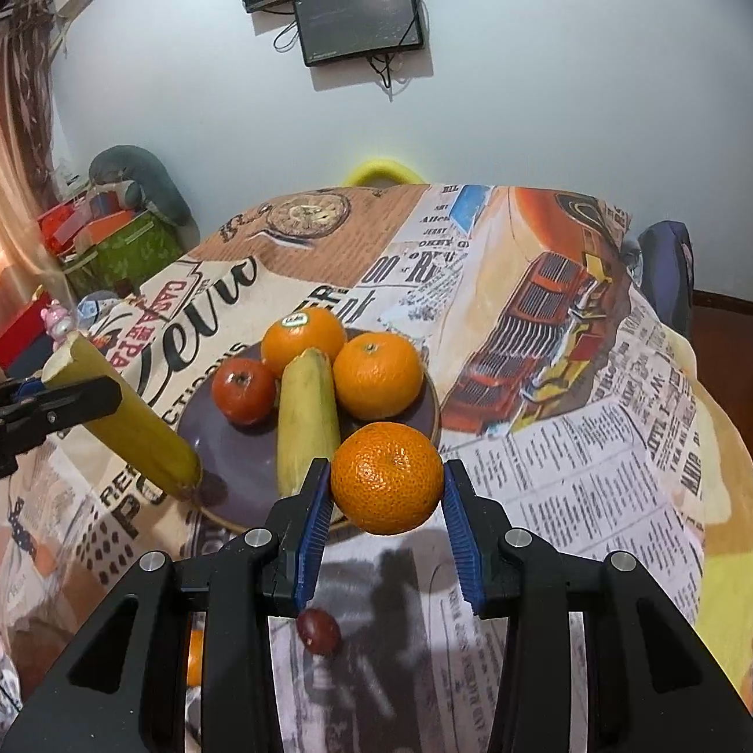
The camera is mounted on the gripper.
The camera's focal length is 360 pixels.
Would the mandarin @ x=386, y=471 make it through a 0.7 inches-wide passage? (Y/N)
N
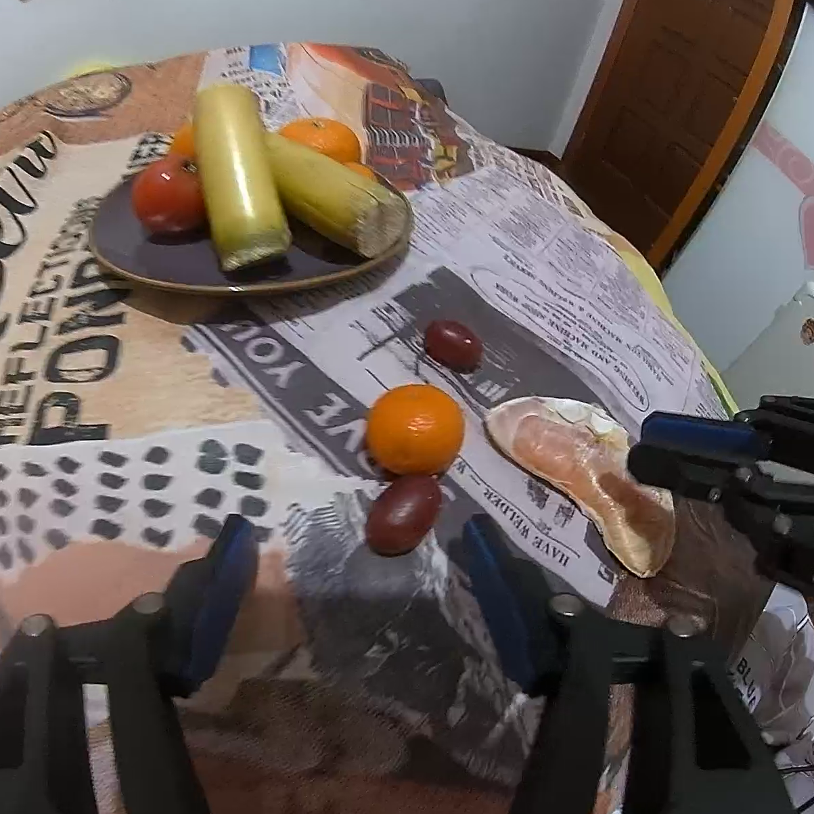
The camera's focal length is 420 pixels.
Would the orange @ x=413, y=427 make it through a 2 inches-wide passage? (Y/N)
Y
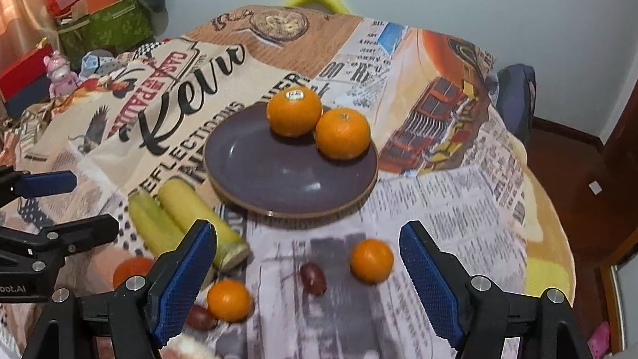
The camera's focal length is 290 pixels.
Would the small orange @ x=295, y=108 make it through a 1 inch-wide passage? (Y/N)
N
